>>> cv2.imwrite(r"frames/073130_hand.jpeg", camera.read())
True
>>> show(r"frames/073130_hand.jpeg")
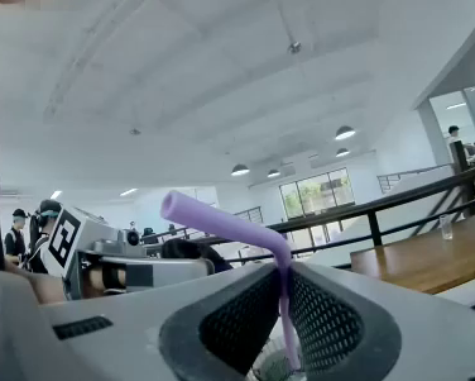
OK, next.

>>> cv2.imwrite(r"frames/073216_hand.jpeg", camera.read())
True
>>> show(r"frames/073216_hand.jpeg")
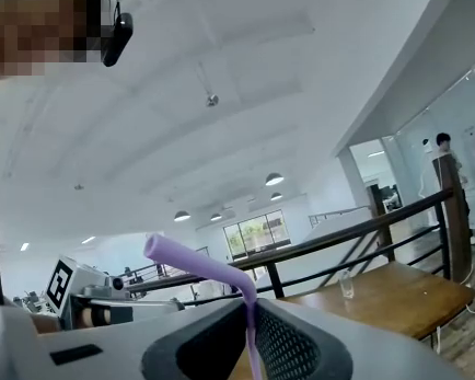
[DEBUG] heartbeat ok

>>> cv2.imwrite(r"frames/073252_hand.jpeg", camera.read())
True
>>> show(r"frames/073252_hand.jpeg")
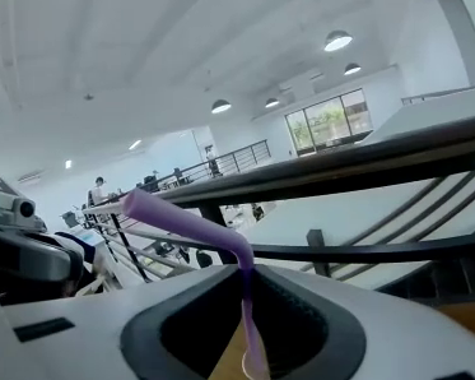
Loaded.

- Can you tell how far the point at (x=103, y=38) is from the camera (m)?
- That's 2.40m.
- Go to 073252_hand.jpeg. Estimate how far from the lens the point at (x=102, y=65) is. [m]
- 3.09m.
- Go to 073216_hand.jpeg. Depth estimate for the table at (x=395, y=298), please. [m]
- The depth is 0.43m.
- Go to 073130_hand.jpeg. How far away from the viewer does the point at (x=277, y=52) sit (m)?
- The depth is 2.88m.
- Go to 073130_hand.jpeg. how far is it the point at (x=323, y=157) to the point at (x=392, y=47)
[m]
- Estimated: 5.23m.
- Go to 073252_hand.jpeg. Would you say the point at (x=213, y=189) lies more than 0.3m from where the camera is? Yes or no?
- Yes.
